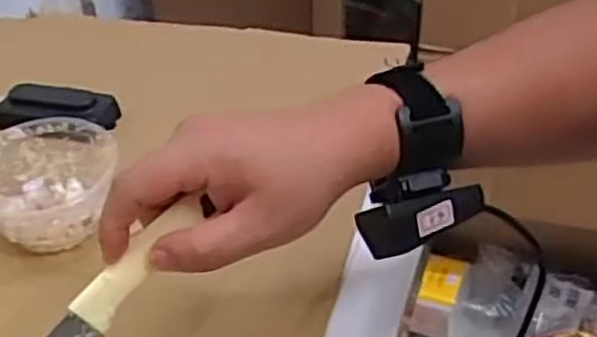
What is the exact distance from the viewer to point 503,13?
1.101 metres

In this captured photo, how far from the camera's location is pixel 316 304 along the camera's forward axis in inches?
20.07

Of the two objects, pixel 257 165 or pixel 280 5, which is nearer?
pixel 257 165

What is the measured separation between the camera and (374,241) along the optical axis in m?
0.440

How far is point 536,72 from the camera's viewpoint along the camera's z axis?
0.434 metres

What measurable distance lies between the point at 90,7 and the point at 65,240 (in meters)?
0.739

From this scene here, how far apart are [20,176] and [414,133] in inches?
12.80

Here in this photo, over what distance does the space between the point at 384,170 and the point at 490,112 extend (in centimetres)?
7.0

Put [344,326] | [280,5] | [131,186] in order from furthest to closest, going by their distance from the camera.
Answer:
[280,5] → [344,326] → [131,186]

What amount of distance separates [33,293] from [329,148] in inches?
10.02

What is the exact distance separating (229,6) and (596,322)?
2.512ft

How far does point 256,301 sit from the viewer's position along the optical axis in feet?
1.703

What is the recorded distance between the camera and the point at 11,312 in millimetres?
516

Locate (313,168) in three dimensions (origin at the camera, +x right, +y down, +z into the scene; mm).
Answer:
(7, 0, 395)

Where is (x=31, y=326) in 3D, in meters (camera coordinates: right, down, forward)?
(-0.175, 0.103, 0.505)

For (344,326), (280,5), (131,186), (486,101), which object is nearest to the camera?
(131,186)

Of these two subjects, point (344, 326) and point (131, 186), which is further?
point (344, 326)

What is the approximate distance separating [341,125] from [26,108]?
36.2cm

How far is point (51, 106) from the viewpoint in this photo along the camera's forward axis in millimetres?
661

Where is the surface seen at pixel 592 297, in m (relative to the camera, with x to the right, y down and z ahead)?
(0.465, 0.204, 1.267)

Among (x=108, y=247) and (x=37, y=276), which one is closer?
(x=108, y=247)

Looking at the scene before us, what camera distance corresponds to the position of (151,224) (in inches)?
15.86

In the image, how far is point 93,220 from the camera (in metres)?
0.560
